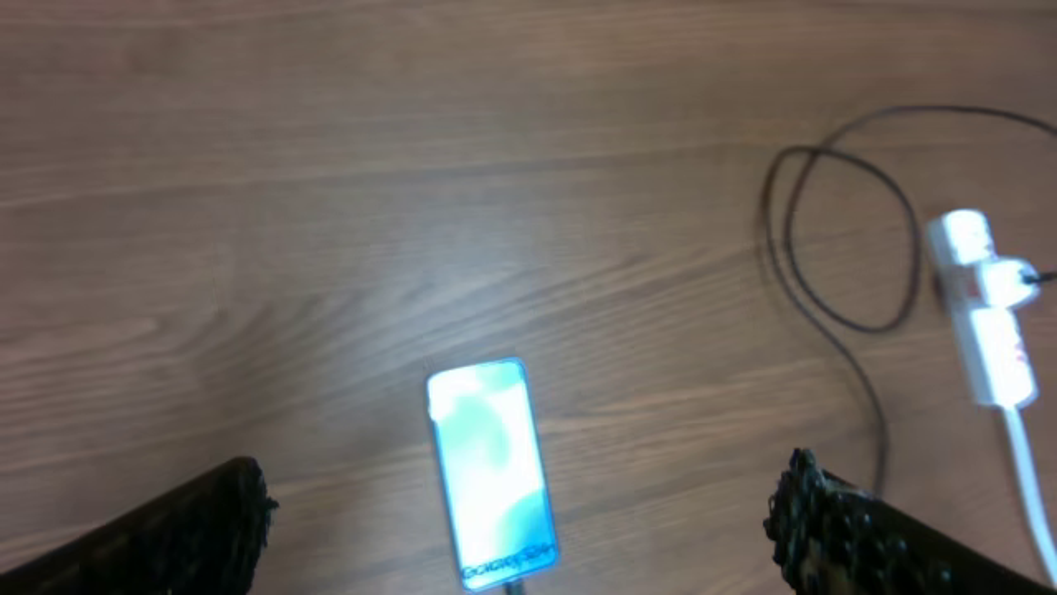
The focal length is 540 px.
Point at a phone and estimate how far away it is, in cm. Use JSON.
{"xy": [501, 518], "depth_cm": 39.7}
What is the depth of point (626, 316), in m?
0.461
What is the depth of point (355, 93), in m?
0.422
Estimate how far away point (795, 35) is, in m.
0.571
